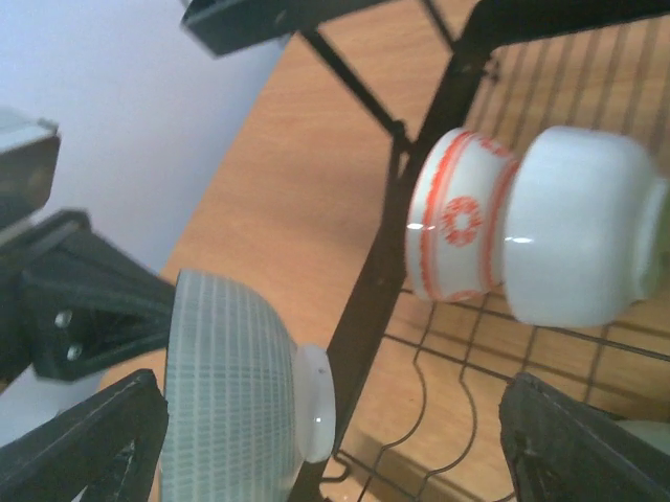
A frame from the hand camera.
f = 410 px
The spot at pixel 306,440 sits 15cm from the camera.
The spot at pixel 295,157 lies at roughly 53cm from the camera.
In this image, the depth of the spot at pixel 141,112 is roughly 61cm.
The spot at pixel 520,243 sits 19cm from the camera.
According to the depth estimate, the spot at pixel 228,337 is 13cm from the camera.
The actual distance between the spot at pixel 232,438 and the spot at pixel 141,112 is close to 61cm.
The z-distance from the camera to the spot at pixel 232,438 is 12cm.
